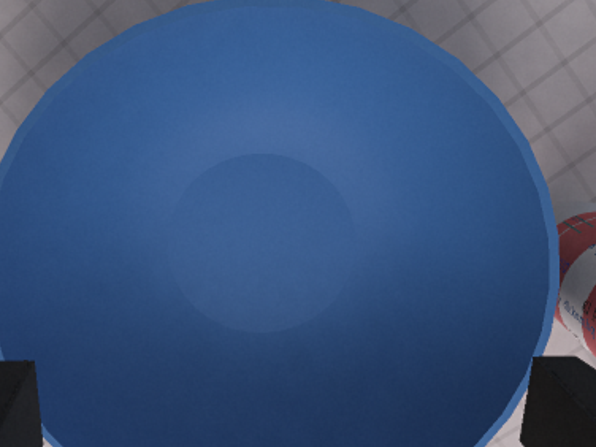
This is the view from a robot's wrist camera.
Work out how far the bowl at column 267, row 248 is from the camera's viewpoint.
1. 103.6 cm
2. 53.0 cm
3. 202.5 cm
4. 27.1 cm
4. 27.1 cm
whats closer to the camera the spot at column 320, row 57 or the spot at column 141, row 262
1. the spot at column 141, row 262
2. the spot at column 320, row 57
2. the spot at column 320, row 57
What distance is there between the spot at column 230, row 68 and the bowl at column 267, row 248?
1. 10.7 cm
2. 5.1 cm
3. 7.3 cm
3. 7.3 cm
